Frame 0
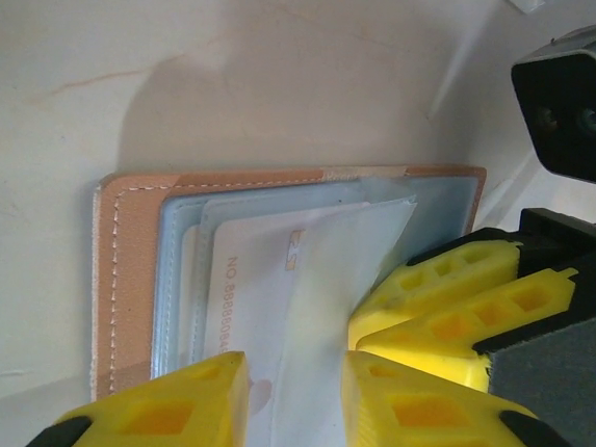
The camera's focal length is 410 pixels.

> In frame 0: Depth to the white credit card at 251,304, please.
~4.5 in
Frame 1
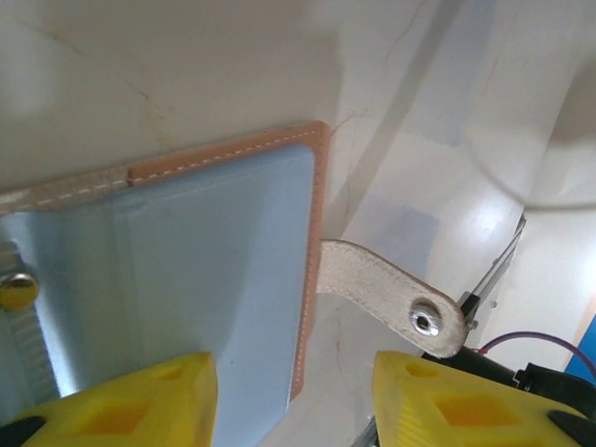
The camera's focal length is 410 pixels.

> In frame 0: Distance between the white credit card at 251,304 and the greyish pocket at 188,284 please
~0.9 in
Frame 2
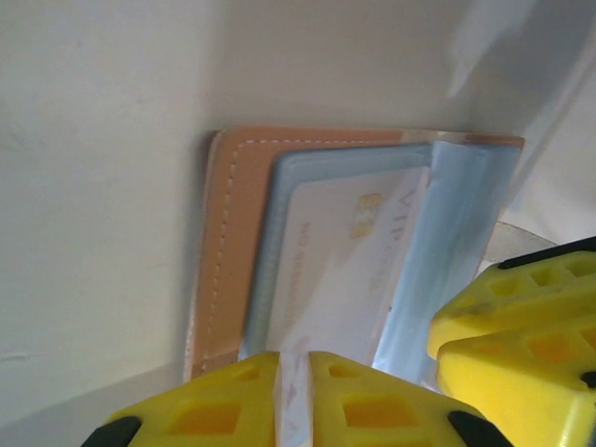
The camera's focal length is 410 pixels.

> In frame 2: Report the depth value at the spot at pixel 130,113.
~2.4 in
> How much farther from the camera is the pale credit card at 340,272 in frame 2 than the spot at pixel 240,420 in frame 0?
1.0 in
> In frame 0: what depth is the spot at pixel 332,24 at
~4.0 in
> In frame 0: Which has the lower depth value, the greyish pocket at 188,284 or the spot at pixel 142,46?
the spot at pixel 142,46
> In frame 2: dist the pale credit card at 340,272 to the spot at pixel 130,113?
~2.7 in
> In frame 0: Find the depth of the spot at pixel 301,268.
~4.8 in
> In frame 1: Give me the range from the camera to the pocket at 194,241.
~3.3 in
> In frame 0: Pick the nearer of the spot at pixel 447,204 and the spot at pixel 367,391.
the spot at pixel 367,391
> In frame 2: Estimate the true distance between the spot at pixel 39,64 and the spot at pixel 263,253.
~2.0 in
